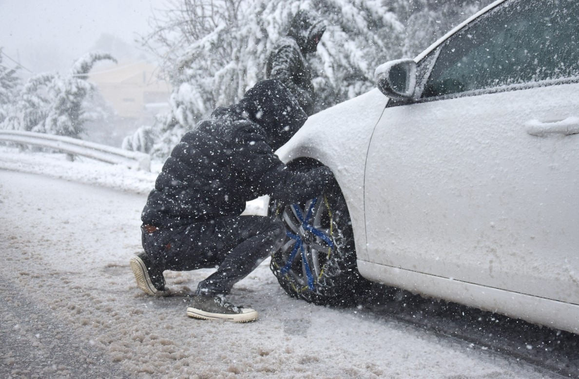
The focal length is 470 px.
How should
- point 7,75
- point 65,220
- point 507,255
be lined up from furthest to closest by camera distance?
point 7,75
point 65,220
point 507,255

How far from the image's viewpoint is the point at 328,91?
7.89m

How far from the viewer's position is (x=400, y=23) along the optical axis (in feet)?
25.9

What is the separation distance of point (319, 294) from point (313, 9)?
20.5ft

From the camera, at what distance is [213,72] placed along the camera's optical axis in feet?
33.2

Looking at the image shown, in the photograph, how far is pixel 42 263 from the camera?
140 inches

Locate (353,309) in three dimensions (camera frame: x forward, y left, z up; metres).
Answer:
(2.86, -0.39, -0.73)

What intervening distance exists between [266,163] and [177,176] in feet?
1.83

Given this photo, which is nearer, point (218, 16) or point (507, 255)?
point (507, 255)

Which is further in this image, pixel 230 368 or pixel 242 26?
pixel 242 26

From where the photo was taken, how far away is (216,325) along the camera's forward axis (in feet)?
8.29

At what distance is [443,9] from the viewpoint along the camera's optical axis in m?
7.88

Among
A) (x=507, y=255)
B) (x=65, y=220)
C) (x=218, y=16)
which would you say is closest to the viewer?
(x=507, y=255)

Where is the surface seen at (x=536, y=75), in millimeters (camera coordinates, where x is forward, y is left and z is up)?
(1860, -975, 448)

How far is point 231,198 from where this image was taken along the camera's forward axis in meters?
2.83

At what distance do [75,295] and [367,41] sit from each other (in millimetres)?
6564

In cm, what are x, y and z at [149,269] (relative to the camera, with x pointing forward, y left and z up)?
(299, 88, -50)

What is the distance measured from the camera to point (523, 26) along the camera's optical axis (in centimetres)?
197

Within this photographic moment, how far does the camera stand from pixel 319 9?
8.17m

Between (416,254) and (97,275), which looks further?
(97,275)

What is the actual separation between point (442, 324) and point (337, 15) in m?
6.62

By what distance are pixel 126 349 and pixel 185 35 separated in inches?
437

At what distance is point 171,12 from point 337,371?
11.9m
